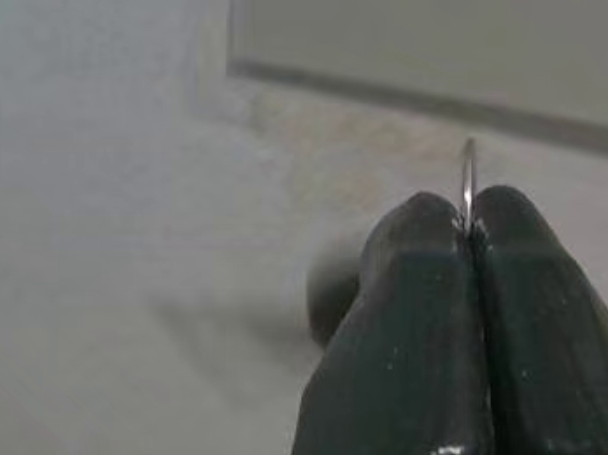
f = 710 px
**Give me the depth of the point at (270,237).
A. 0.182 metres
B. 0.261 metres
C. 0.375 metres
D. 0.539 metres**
B. 0.261 metres

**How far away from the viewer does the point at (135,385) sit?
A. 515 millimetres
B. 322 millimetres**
B. 322 millimetres

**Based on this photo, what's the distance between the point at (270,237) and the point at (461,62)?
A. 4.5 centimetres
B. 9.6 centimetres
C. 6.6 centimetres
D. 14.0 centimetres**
B. 9.6 centimetres

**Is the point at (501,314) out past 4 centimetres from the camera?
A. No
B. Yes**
B. Yes

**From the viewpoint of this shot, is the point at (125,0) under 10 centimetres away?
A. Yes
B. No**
B. No

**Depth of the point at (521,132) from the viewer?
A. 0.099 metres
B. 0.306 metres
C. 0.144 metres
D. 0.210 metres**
D. 0.210 metres

